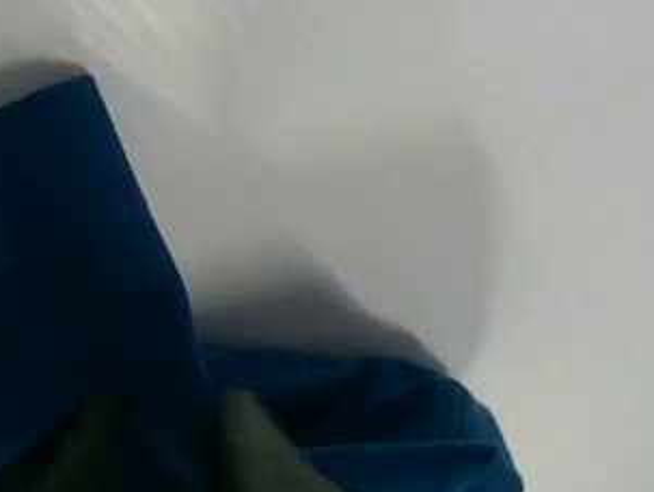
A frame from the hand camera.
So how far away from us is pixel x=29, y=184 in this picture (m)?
0.144 meters.
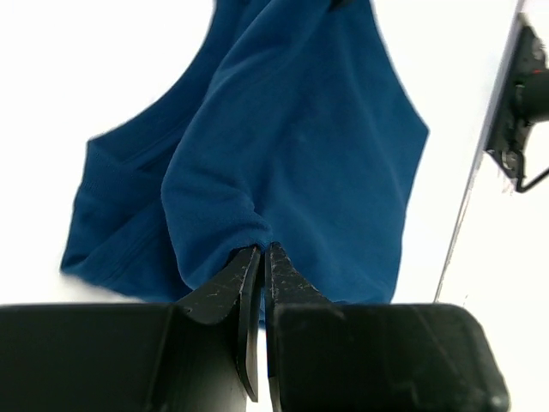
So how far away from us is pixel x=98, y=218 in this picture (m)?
0.168 meters.
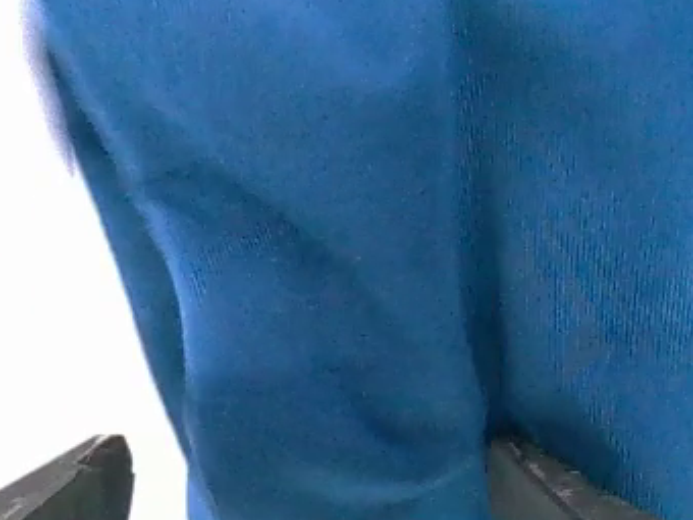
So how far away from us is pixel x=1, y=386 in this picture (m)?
0.226 meters.
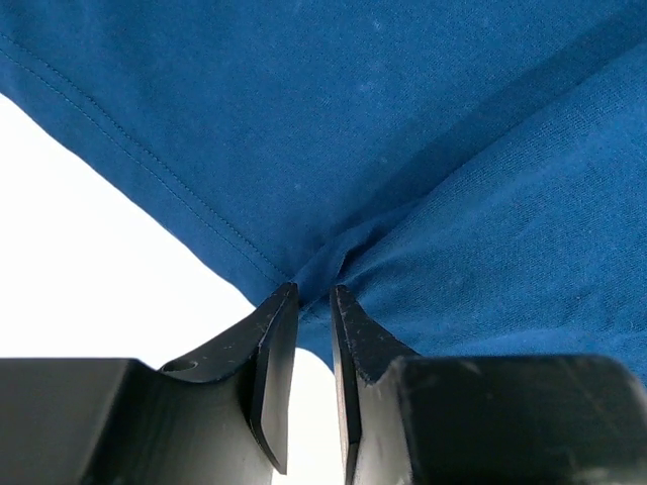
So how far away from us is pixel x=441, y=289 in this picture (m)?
0.143 meters.
